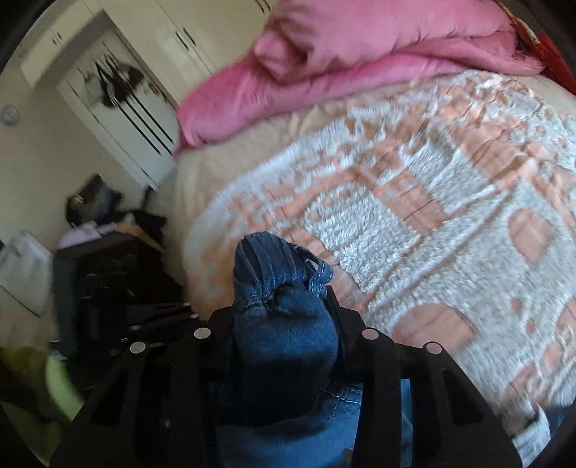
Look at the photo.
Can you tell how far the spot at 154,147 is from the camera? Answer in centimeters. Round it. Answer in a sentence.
The photo places the spot at 154,147 at a depth of 216 centimeters.

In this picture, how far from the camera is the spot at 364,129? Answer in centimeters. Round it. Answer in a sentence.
Measured from the camera, the spot at 364,129 is 25 centimeters away.

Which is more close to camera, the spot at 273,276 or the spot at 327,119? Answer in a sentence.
Of the spot at 273,276 and the spot at 327,119, the lower depth value goes to the spot at 273,276.

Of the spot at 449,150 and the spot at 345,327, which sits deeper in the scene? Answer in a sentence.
Between the spot at 449,150 and the spot at 345,327, the one lying at greater depth is the spot at 449,150.

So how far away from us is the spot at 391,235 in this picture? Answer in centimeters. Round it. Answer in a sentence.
The photo places the spot at 391,235 at a depth of 16 centimeters.

